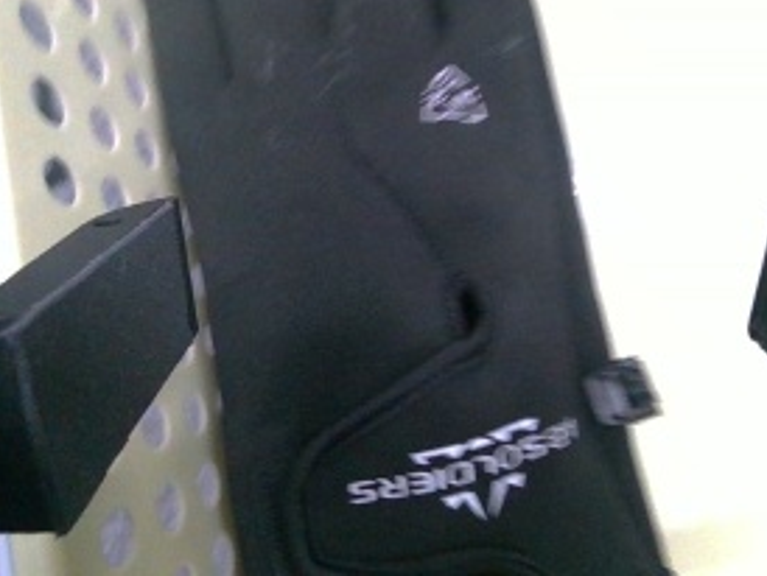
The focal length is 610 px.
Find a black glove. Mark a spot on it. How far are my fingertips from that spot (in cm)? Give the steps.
Where the fingertips would meet: pixel (488, 251), depth: about 11.2 cm
Black glove: pixel (426, 459), depth: about 12.8 cm
Ahead = object depth - fingertip depth = 12.8 - 11.2 = 1.6 cm
Right of the fingertips: about -1.1 cm
Down from the fingertips: about 4.4 cm
Distance = sqrt(ahead^2 + right^2 + down^2) = sqrt(1.6^2 + (-1.1)^2 + 4.4^2) = 4.8 cm
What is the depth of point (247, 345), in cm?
13.1
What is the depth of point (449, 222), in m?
0.135
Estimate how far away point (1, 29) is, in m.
0.106
